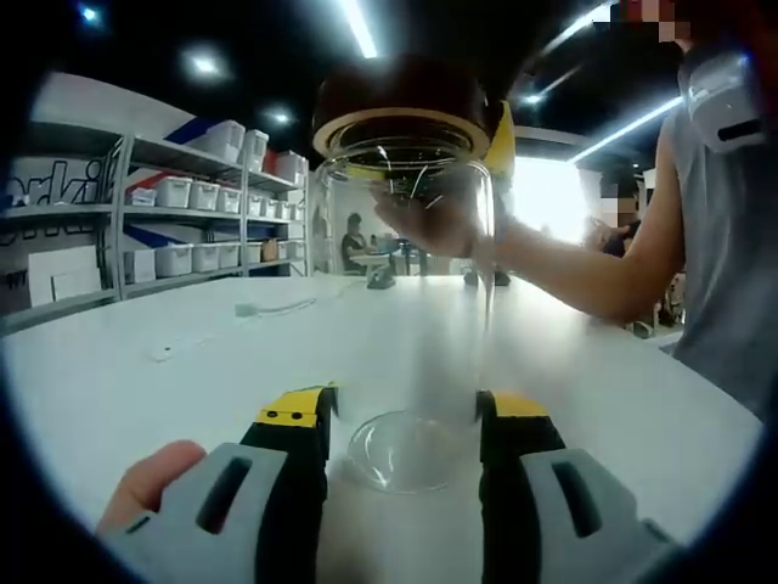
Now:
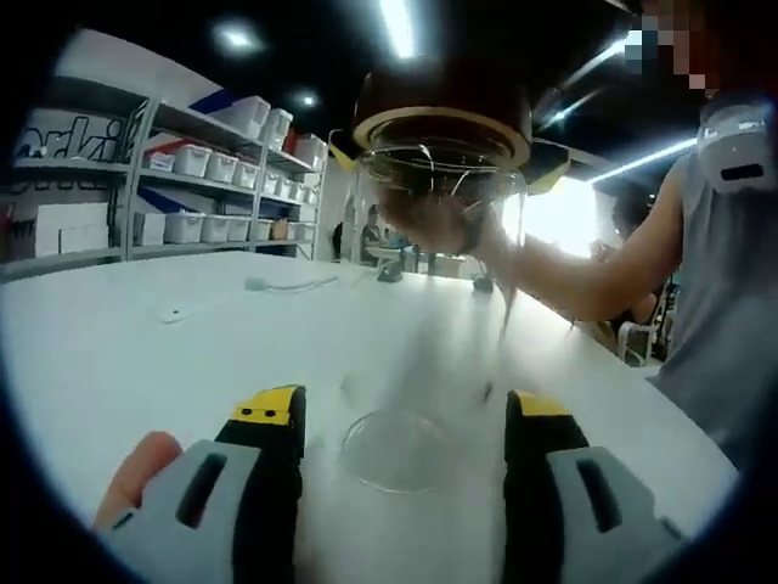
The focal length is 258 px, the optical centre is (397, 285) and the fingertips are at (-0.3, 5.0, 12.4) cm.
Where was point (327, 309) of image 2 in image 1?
[319, 327]
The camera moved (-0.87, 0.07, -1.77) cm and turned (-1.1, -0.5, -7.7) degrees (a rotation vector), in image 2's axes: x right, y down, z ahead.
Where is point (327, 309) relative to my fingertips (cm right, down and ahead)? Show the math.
Match in image 1: (319, 327)
Lens distortion: small
Without the rotation = (319, 327) rotated by (1.1, 0.5, 7.7) degrees = (317, 311)
Shift in x = 317 − 327 = -10 px
Pixels from centre = 317 − 397 = -80 px
Depth = (focal length × move right − pixels from centre × move ahead) / shift = (258 × (-0.87) − (-80) × (-1.77)) / (-10) = (-224.46 − 141.6) / (-10) = -366.06 / (-10) = 36.6 cm
Right of the camera ≈ -10.1 cm
Down from the camera ≈ 3.5 cm
Offset = (right, down, depth) − fingertips = (-10.1, 3.5, 36.6) − (-0.3, 5.0, 12.4) = (-9.8, -1.5, 24.2) cm
Between the fingers? no
